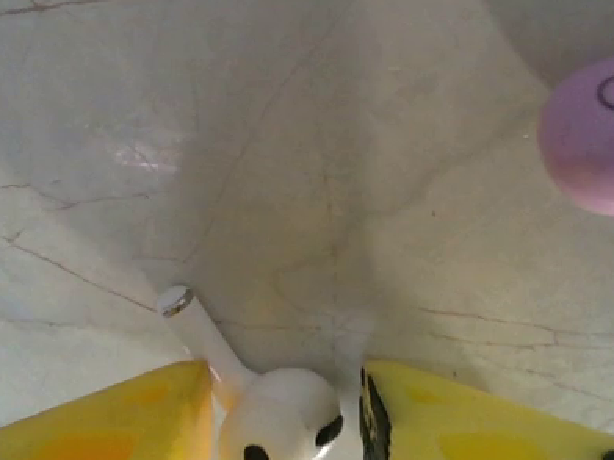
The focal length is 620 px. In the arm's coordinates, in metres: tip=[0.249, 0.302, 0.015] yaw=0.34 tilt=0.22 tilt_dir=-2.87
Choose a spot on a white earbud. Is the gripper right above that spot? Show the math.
White earbud: pixel (281, 424)
Going straight down, the gripper lands at: (286, 392)
Error right in the image ≈ 0.000 m
Error up in the image ≈ 0.000 m
Image right, in the arm's axes = (cos(yaw), sin(yaw)) = (cos(0.34), sin(0.34)) = (0.943, 0.333)
Image up, in the arm's axes = (-sin(yaw), cos(yaw)) = (-0.333, 0.943)
Move = error right · image right + error up · image up = 0.000 · (0.943, 0.333) + 0.000 · (-0.333, 0.943) = (0.000, 0.000) m
Target = tip + move = (0.249, 0.302) + (0.000, 0.000) = (0.249, 0.302) m
Length of the move = √(0.000² + 0.000²) = 0.000 m
Lined up (within 0.02 m)? 0.000 < 0.02, so yes
